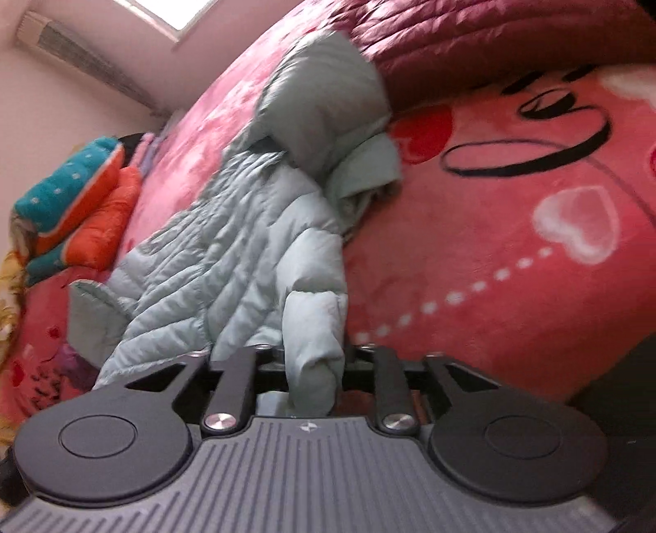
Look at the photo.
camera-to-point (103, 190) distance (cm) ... 95
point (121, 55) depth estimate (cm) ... 155
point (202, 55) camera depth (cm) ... 177
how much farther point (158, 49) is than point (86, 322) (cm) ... 117
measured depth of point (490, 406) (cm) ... 6
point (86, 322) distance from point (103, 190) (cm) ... 78
